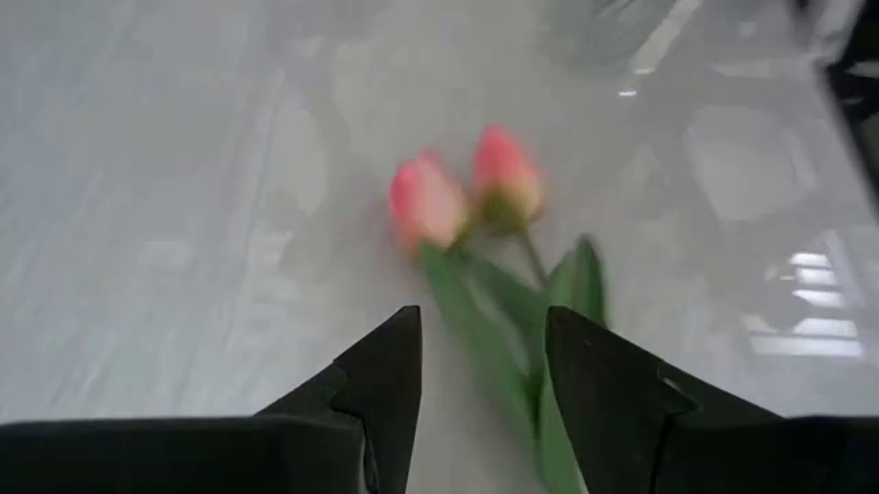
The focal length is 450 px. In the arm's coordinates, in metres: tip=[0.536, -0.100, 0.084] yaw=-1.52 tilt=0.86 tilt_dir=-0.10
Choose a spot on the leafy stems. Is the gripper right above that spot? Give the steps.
Leafy stems: pixel (515, 342)
Spot straight below the gripper: (434, 393)
Error right in the image ≈ 0.034 m
Error up in the image ≈ 0.020 m
Image right, in the arm's axes = (cos(yaw), sin(yaw)) = (cos(-1.52), sin(-1.52)) = (0.051, -0.999)
Image up, in the arm's axes = (-sin(yaw), cos(yaw)) = (0.999, 0.051)
Move = error right * image right + error up * image up = 0.034 * (0.051, -0.999) + 0.020 * (0.999, 0.051) = (0.022, -0.033) m
Goal = tip + move = (0.536, -0.100) + (0.022, -0.033) = (0.558, -0.133) m
Length of the move = sqrt(0.022^2 + (-0.033)^2) = 0.040 m
Lined up (within 0.02 m)? 0.040 >= 0.02, so no
